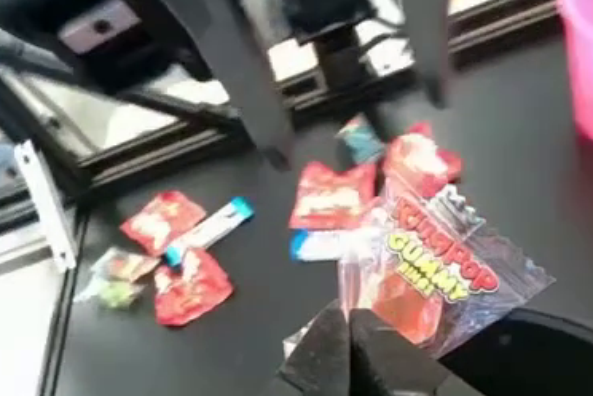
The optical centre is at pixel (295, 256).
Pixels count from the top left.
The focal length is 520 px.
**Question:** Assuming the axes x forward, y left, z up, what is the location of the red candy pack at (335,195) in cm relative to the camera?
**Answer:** 49.8, -4.1, 5.3

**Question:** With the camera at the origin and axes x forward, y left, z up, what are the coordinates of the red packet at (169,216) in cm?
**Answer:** 56.8, 13.5, 3.8

